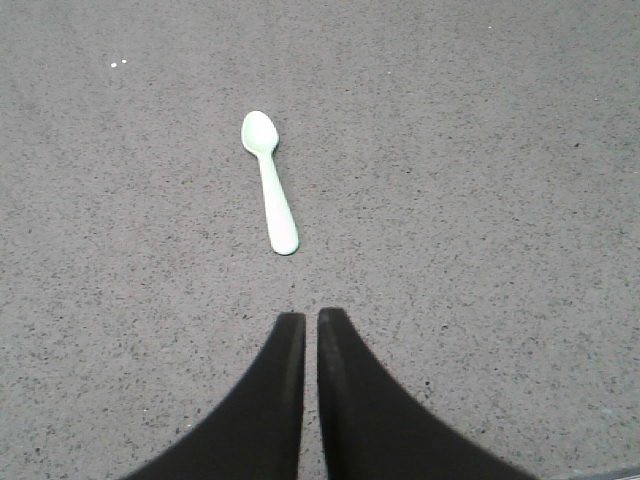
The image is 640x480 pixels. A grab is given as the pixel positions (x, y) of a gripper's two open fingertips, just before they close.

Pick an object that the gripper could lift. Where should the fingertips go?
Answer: [[250, 181], [289, 175]]

